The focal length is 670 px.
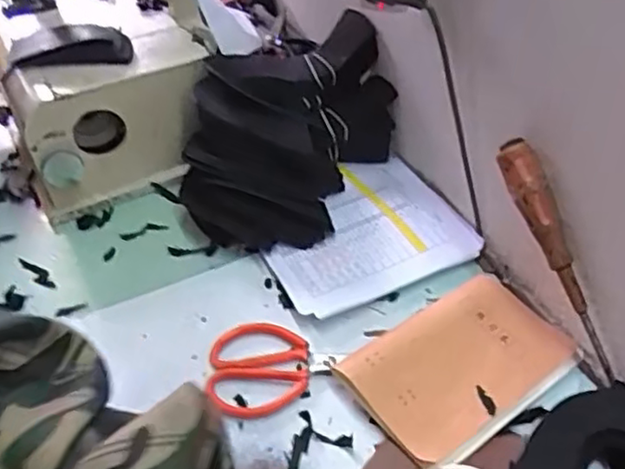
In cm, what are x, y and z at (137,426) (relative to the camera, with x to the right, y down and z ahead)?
(-7.5, 8.4, 28.7)

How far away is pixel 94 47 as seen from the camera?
0.832 meters

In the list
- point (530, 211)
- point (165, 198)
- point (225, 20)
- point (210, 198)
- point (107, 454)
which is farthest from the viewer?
point (225, 20)

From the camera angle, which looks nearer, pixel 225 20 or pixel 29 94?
pixel 29 94

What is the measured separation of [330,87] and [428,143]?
5.35 inches

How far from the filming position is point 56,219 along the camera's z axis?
0.828 m

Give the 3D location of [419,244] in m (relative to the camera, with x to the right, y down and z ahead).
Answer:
(0.120, 0.013, 0.738)

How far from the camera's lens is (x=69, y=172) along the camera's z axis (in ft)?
2.645

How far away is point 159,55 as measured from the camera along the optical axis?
32.66 inches

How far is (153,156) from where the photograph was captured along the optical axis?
836mm

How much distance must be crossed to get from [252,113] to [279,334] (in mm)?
248

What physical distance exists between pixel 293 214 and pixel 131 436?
472 millimetres

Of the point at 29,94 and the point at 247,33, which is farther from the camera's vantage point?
the point at 247,33

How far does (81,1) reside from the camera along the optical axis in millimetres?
950

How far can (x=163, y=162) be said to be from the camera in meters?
0.844

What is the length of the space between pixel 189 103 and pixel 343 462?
445mm

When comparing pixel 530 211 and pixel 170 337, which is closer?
pixel 530 211

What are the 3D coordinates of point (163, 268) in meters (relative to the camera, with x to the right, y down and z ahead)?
(-0.166, 0.043, 0.776)

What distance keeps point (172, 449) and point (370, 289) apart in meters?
0.433

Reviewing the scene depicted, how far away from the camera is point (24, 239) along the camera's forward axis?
832mm

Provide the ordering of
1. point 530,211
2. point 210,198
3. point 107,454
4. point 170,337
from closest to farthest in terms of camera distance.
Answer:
point 107,454 < point 530,211 < point 170,337 < point 210,198

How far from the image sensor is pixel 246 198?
29.26 inches

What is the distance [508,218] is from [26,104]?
0.542 meters
